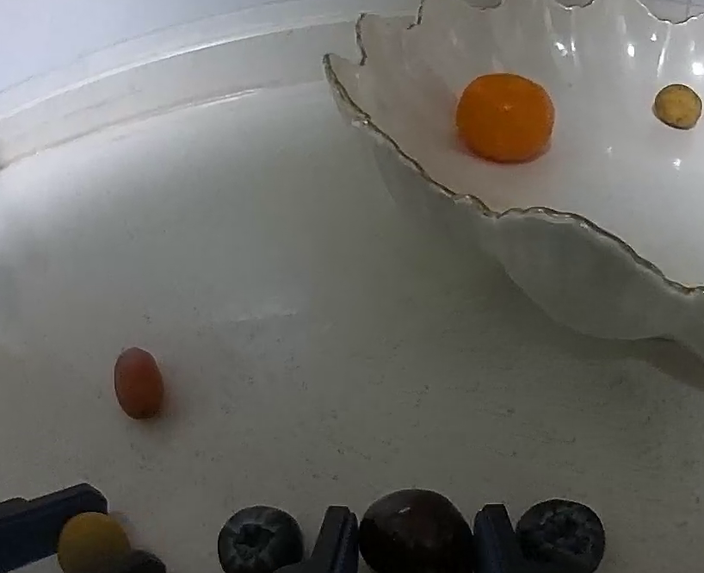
For pixel (29, 512) and pixel (130, 440), which is farther from the camera? Tell me briefly.

The more distant is pixel (130, 440).

How far from the camera would you say pixel (515, 415) is? Tell me briefly.

Somewhere near 146 millimetres.

What's the depth to pixel (347, 413)? Tell me briefly.

About 156 millimetres from the camera.

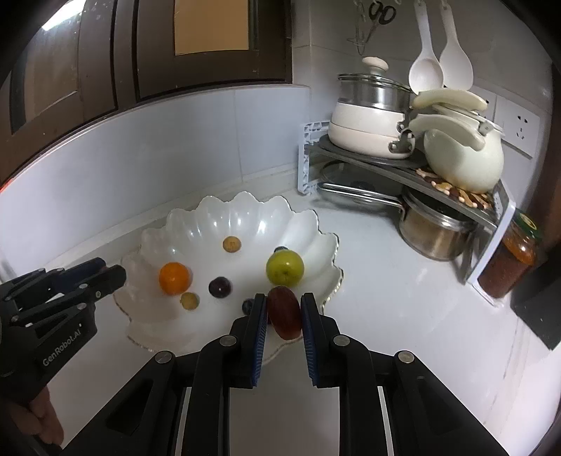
For pixel (163, 357) and pixel (216, 335), which is farther from the camera? Tell me briefly.

The more distant is pixel (216, 335).

How far from the camera would you say pixel (368, 404) is? Tell me briefly.

Somewhere near 43 millimetres.

What's the depth to pixel (375, 135)? Tell me briefly.

About 298 millimetres from the camera.

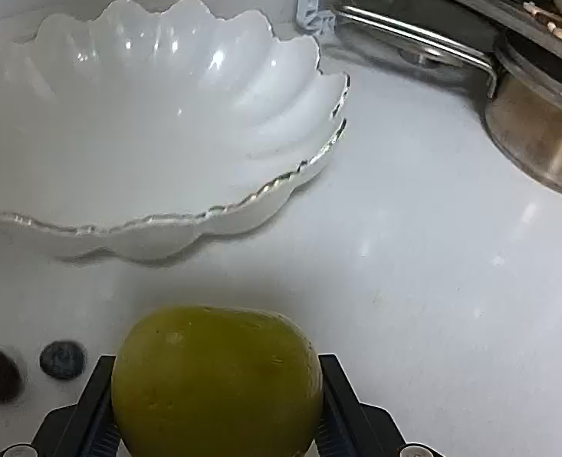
For pixel (56, 299) and pixel (479, 456), which is farther from the camera? Tell me briefly.

The more distant is pixel (56, 299).

How far from the camera would you say pixel (373, 63) is? Tell me briefly.

Somewhere near 488 millimetres.

What's the depth to pixel (132, 302)? Tell me briefly.

About 245 millimetres from the camera.

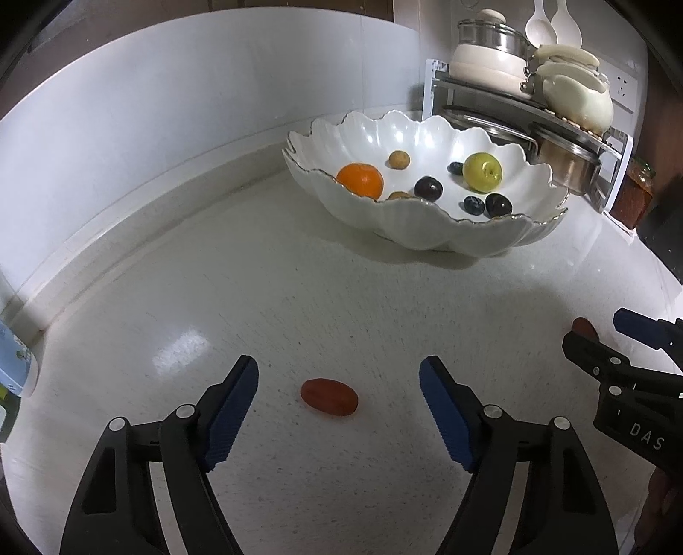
For pixel (139, 153) and pixel (488, 471), which is farther from the camera? Tell me briefly.

The more distant is pixel (139, 153).

How far from the camera would you say pixel (382, 164) is? Tell me briefly.

Somewhere near 300 millimetres.

What's the depth to pixel (377, 273)? Tell me briefly.

About 192 millimetres from the camera.

